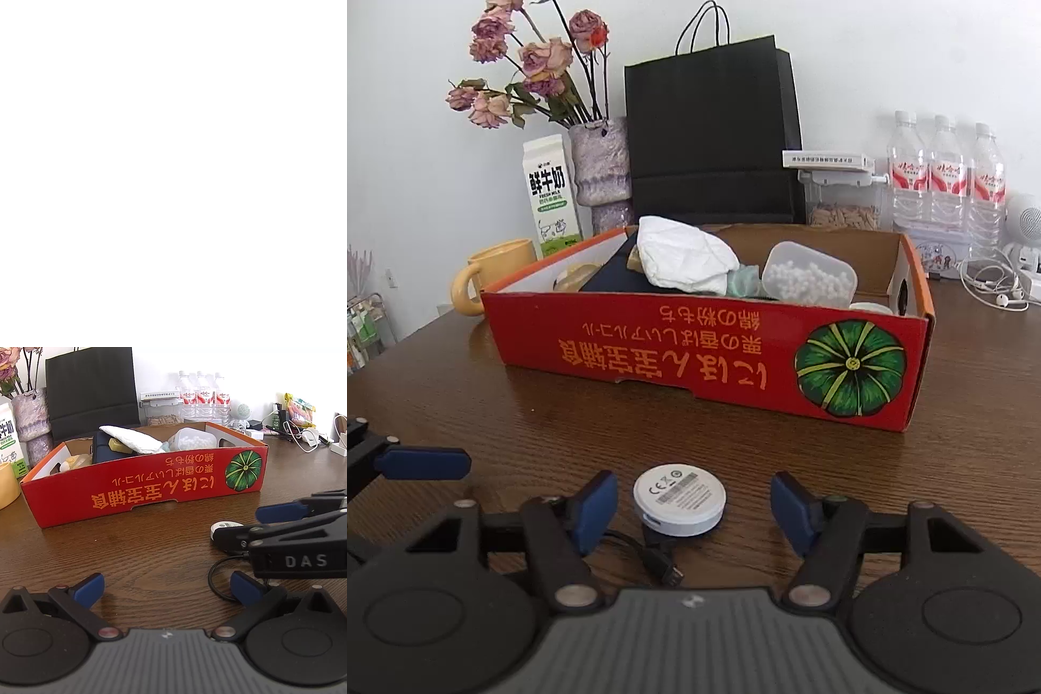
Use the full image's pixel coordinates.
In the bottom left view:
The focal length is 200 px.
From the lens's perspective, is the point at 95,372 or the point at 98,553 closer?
the point at 98,553

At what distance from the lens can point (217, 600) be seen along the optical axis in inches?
5.66

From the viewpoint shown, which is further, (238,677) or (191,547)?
(191,547)

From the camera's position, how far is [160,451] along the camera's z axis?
27.3 centimetres

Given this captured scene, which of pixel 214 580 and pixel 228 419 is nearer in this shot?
pixel 214 580

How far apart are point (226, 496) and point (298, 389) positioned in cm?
83.5

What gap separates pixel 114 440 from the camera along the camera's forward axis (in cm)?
25.4

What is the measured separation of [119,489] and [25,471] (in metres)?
0.450

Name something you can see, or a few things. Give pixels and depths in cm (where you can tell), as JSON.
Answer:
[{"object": "puck", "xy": [225, 525]}, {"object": "milk carton", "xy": [7, 440], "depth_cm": 37.4}]

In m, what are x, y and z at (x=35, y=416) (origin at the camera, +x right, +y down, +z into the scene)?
(-0.384, -0.295, 0.401)

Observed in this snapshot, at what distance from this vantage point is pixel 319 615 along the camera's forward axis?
5.6 centimetres

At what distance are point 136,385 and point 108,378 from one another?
142 millimetres

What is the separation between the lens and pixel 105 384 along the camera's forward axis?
423 mm

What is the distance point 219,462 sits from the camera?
0.236 m

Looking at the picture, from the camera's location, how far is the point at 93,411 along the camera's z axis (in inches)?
18.04

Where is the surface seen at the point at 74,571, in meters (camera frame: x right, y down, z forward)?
(-0.095, 0.049, 0.172)

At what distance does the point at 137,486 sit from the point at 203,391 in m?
0.519

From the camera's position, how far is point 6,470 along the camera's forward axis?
28.5 cm
